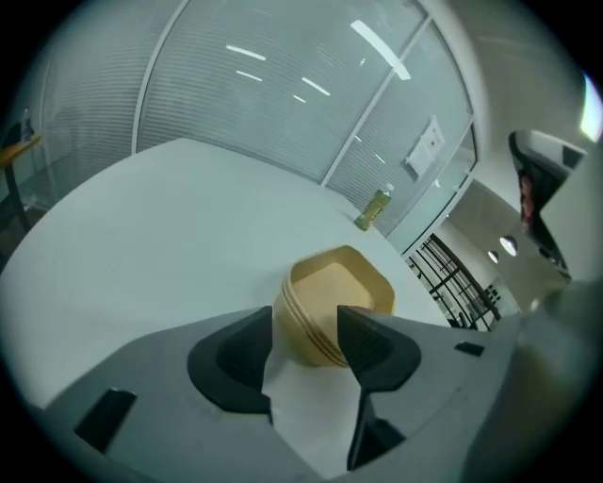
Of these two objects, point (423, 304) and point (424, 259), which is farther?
point (424, 259)

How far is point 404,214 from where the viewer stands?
133.6 cm

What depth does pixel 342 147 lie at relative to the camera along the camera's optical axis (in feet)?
2.39

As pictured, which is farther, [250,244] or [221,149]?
[221,149]

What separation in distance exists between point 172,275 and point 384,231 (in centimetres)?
167.6

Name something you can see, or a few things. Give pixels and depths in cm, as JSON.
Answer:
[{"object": "green bottle", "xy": [375, 207], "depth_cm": 50.4}]

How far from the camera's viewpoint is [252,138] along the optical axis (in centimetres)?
58.3

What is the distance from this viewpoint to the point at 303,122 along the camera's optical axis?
595 mm

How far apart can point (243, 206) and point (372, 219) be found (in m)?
0.47

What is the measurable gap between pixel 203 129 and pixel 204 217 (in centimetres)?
61.5

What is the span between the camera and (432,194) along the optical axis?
1253mm

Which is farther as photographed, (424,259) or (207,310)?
(424,259)

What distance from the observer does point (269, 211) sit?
326 millimetres

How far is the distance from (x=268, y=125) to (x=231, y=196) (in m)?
0.53

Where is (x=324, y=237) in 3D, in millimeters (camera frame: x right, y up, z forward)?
(55, 9, 362)

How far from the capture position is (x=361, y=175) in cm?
89.9

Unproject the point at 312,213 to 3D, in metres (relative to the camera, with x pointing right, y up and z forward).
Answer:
(0.029, 0.085, 0.441)

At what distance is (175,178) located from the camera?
24.2 cm
